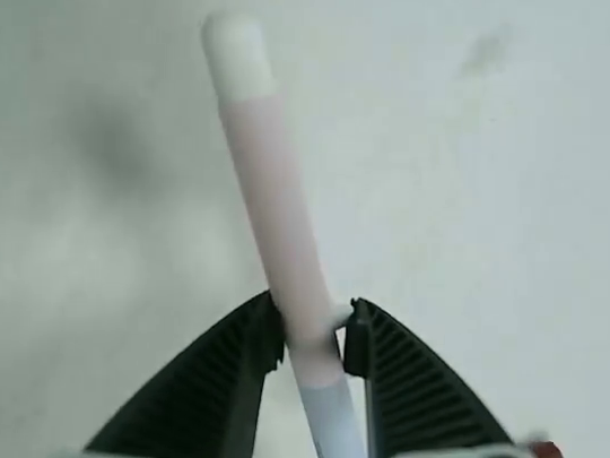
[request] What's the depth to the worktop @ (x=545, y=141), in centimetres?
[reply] I'd estimate 18.8 centimetres.
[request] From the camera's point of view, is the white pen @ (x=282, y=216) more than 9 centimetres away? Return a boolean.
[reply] true
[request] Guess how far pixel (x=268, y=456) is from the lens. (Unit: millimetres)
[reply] Approximately 193 millimetres.
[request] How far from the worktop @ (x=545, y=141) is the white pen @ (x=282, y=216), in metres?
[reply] About 0.118 metres apart.
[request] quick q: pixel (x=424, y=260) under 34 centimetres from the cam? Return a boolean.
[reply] true
